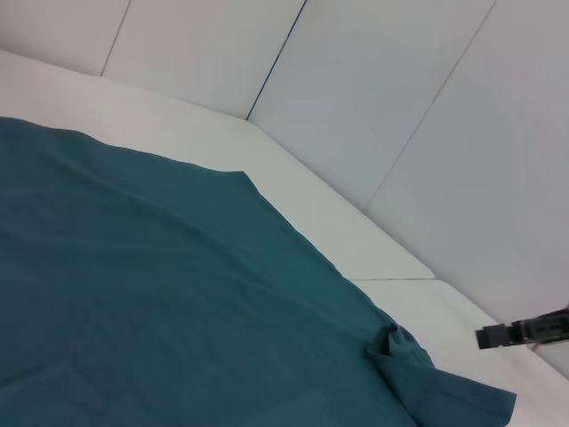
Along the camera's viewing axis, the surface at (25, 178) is 53.1 cm out.
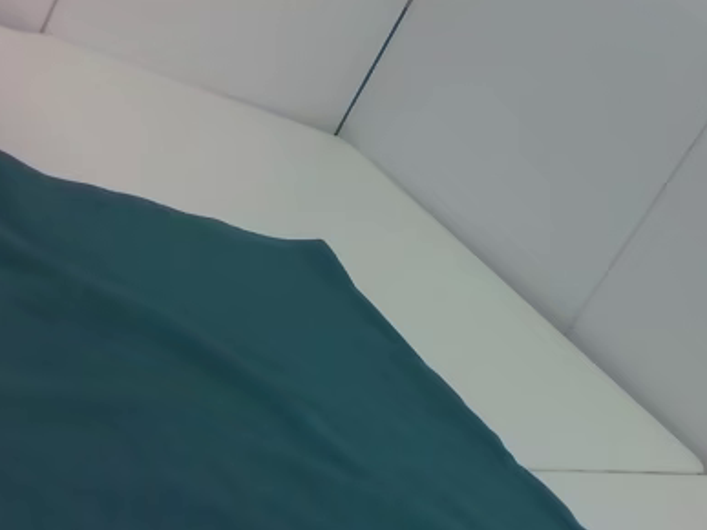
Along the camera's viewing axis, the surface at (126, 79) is 101.8 cm out.
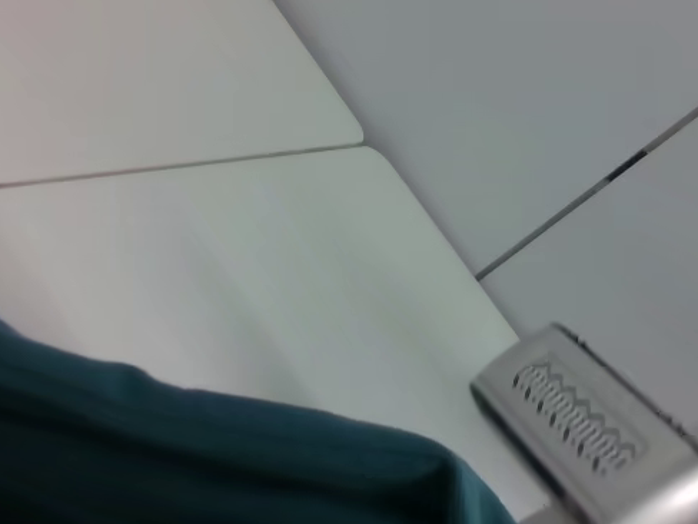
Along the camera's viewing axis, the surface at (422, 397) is 67.9 cm out.
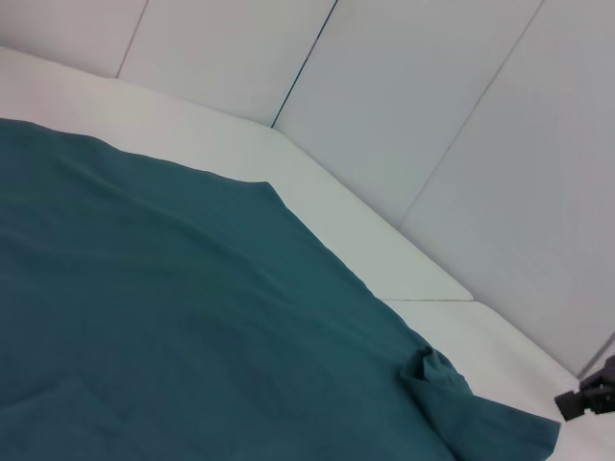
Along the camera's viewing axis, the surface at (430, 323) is 73.6 cm out.
